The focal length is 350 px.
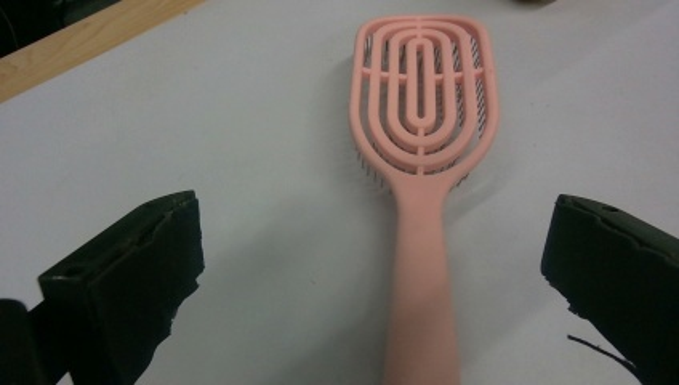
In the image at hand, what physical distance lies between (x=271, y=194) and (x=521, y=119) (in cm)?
15.1

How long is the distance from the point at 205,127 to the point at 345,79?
3.82 inches

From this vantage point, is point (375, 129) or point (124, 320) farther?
point (375, 129)

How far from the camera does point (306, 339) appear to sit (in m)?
0.164

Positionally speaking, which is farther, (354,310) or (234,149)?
(234,149)

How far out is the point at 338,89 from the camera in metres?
0.228

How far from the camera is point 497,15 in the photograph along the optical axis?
0.783ft

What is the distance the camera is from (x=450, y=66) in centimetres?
18.0

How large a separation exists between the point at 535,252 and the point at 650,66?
14.3cm

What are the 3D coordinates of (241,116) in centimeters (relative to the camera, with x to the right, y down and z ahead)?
(-6.5, -5.0, 22.8)

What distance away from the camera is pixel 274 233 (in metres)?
0.189

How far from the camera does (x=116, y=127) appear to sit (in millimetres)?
239

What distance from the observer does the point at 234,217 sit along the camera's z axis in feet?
0.645

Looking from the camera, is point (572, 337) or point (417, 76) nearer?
point (572, 337)

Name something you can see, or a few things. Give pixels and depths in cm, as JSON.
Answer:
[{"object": "pink brush", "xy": [425, 161], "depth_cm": 16.6}]

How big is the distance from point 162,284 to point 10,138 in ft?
0.886

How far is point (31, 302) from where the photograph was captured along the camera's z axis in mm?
189

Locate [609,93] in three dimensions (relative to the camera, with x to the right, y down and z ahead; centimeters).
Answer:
(15.7, -5.8, 20.1)
